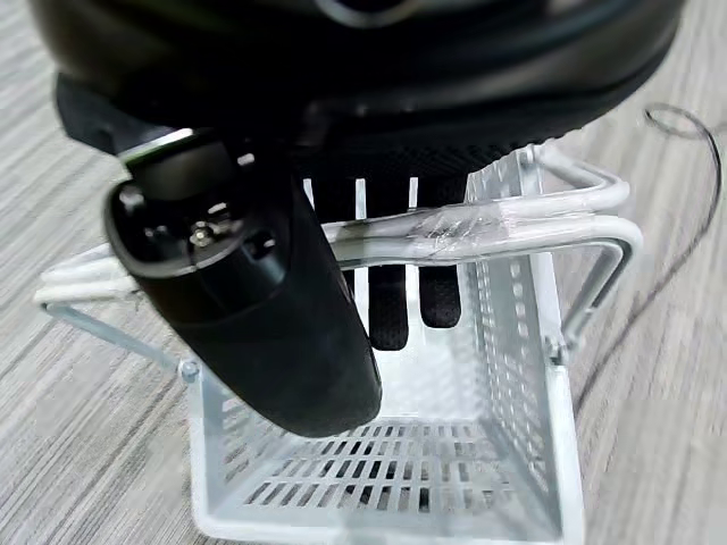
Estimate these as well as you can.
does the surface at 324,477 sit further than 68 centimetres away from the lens nope
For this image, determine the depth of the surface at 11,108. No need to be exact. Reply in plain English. From the viewpoint of this photo, the surface at 11,108 is 91 centimetres away.
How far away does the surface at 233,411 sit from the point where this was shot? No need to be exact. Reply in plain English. The distance between the lens and the surface at 233,411 is 30 centimetres.
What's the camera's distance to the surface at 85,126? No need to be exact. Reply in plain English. The z-distance from the camera to the surface at 85,126 is 5 centimetres.
